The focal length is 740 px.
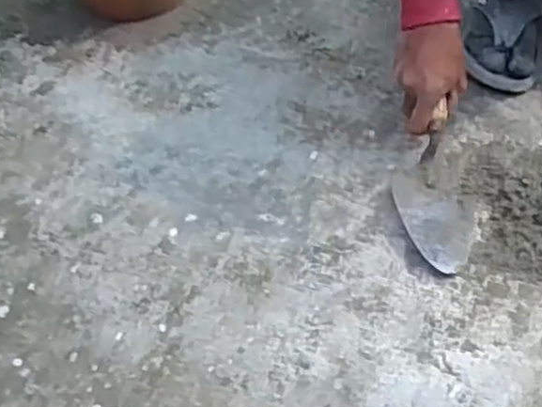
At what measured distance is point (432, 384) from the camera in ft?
2.279

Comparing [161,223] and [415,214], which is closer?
[415,214]

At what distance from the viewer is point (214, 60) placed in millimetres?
1123

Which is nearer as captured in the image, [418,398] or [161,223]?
[418,398]

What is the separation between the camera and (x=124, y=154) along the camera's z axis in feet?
3.328

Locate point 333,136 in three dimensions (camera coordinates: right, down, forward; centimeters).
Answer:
(8.4, -8.6, 96.5)

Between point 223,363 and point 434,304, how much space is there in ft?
0.735

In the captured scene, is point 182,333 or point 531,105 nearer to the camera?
point 182,333

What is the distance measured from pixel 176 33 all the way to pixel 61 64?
0.557ft

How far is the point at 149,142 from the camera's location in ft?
3.351

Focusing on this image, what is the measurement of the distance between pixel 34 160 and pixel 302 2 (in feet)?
1.559

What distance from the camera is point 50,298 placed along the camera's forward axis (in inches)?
34.10

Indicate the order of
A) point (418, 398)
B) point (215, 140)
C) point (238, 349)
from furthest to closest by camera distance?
point (215, 140), point (238, 349), point (418, 398)

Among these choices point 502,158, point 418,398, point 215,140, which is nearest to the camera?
point 418,398

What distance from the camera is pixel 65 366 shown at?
793 mm

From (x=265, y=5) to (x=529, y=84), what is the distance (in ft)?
1.515

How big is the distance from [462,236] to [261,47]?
0.477m

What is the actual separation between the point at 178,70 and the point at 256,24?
0.153 meters

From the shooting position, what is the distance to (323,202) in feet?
2.903

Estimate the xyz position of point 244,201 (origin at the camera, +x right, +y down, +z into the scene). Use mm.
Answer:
(-28, -1, 905)

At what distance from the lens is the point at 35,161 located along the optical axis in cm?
103.6

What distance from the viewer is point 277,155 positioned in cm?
96.0

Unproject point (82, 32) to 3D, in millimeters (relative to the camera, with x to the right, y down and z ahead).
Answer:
(-282, -263, 1236)
